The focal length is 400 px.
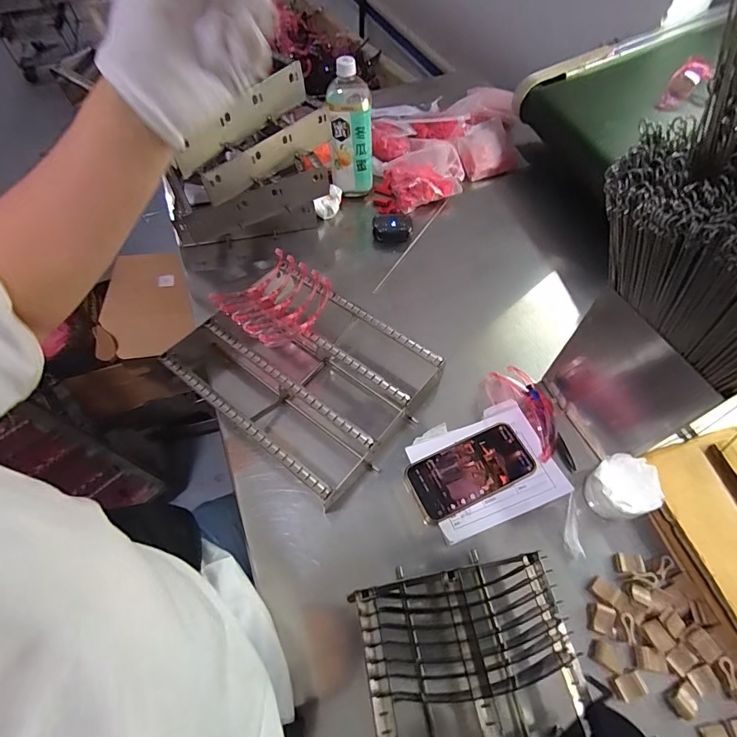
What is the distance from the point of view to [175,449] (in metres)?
1.35

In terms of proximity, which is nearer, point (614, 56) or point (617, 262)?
point (617, 262)

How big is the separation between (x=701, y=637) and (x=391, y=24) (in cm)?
240.1

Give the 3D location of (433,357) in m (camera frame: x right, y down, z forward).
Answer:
(0.088, -0.014, 0.544)

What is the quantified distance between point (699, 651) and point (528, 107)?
3.048 feet

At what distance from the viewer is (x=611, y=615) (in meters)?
0.43

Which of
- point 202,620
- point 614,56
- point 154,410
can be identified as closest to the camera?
point 202,620

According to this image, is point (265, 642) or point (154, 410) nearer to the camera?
point (265, 642)

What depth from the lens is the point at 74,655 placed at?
0.609ft

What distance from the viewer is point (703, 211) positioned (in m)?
0.31

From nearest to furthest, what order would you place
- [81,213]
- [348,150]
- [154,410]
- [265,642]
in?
[81,213] < [265,642] < [348,150] < [154,410]

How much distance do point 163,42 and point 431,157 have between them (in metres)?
0.65

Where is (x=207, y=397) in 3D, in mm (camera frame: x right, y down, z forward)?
(-205, 37, 511)

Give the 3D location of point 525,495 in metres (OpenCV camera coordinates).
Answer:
(0.196, 0.158, 0.500)

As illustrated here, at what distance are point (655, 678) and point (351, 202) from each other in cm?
85.1

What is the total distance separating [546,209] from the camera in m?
0.87

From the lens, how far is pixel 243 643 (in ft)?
1.14

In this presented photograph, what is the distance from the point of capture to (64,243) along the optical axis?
334mm

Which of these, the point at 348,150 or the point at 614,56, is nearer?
the point at 348,150

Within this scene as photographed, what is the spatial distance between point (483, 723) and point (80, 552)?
349 mm

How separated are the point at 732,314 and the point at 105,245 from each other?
1.684ft

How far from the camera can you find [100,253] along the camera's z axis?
0.35 meters

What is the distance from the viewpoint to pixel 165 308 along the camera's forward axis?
34.59 inches
